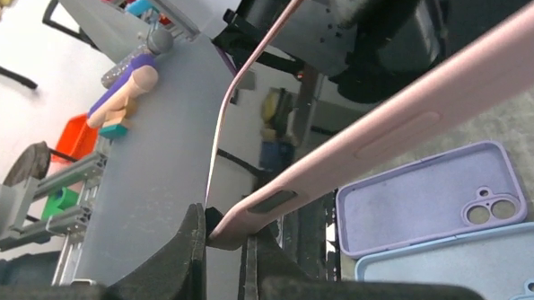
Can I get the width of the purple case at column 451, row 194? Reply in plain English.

To grasp the purple case at column 451, row 194, the gripper must open about 74 mm.

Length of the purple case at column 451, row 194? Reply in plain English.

At full length, the purple case at column 451, row 194 measures close to 152 mm.

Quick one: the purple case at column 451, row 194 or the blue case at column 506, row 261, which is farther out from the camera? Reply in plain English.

Of the blue case at column 506, row 261 and the purple case at column 451, row 194, the one with the larger depth is the purple case.

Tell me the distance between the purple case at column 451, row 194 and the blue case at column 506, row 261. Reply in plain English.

Measured in 3D, the distance from the purple case at column 451, row 194 to the blue case at column 506, row 261 is 68 mm.

